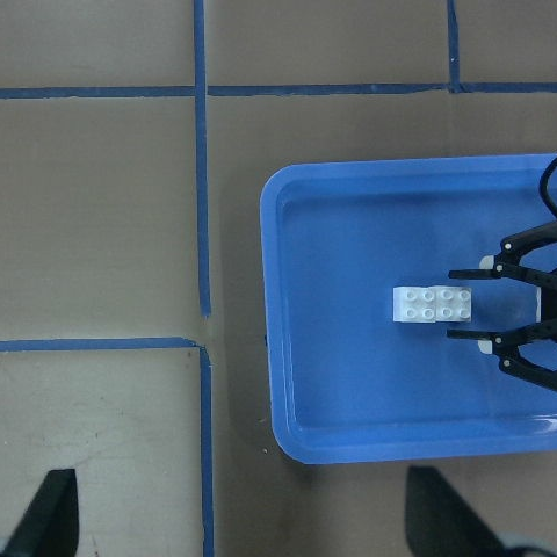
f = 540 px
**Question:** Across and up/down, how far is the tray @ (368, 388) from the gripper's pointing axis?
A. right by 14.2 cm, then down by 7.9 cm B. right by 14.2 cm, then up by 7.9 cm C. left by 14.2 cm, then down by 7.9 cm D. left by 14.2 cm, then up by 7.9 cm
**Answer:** A

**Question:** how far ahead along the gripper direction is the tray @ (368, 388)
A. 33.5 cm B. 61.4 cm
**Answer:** A

